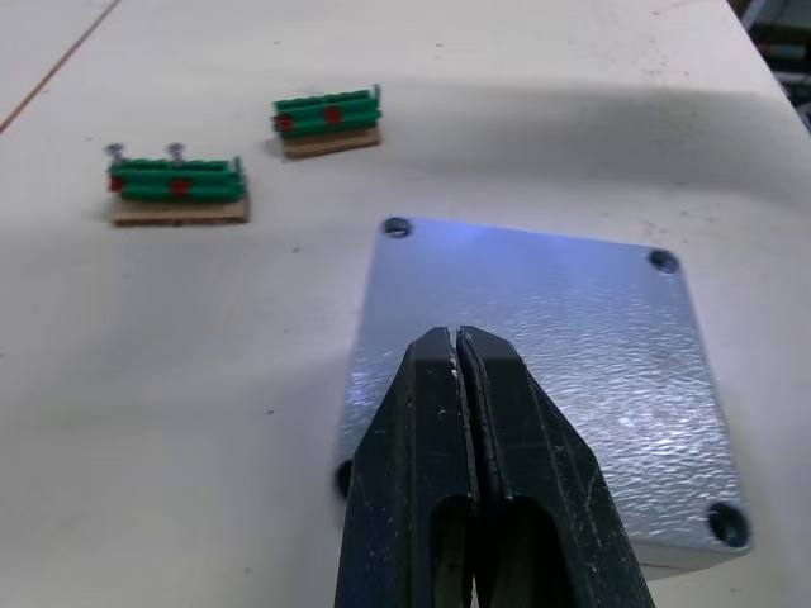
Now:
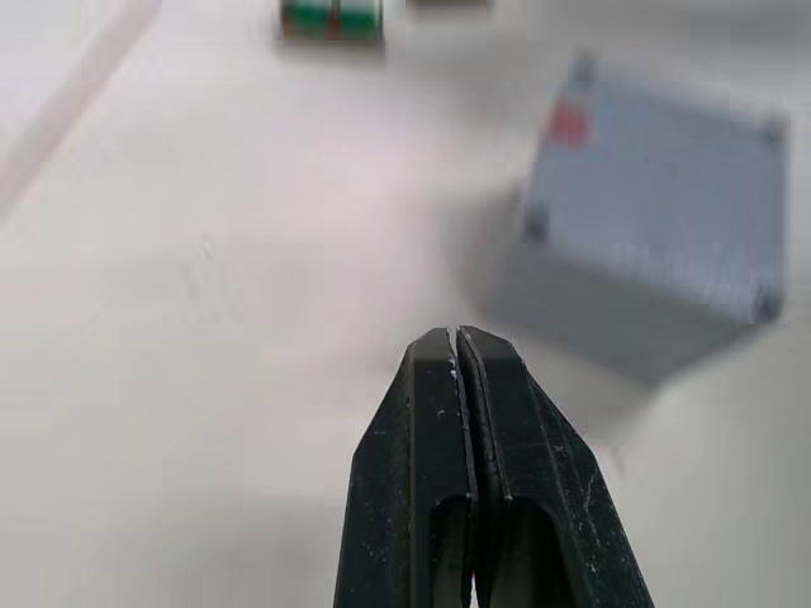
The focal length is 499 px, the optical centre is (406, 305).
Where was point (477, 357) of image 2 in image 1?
on the gripper
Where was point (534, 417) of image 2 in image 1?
on the gripper
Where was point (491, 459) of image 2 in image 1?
on the gripper
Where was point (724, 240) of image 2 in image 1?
[695, 503]
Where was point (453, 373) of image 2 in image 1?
on the gripper
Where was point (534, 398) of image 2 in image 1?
on the gripper
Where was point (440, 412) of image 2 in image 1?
on the gripper
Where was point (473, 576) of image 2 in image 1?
on the gripper
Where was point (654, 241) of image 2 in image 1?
hidden
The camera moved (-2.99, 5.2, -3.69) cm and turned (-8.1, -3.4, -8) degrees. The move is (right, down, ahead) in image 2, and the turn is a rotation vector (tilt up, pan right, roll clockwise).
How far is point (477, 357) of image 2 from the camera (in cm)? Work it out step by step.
In image 1: it moves with the camera, so can't triangulate
Depth by eye ~ 7.7 cm
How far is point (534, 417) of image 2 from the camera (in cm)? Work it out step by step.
In image 1: it moves with the camera, so can't triangulate
Depth by eye ~ 6.7 cm
